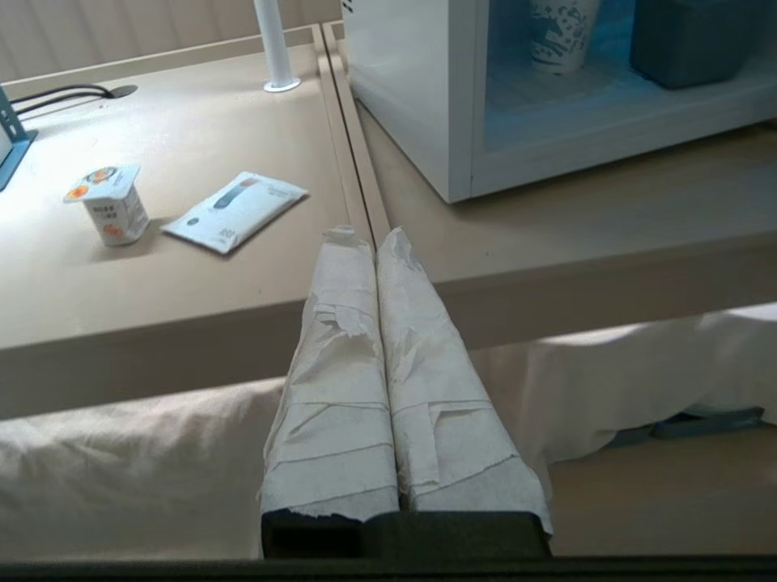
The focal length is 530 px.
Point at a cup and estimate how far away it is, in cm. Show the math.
Location: (553, 33)
Endpoints: (531, 37), (590, 37)
Apparent size = 590 - 531 = 59 px
Real size ≈ 5.6 cm
Depth = focal length · real size / apparent size = 530 · 5.6 / 59 = 50.3 cm
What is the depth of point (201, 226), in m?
0.520
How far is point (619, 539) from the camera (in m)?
0.826
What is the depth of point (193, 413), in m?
0.741
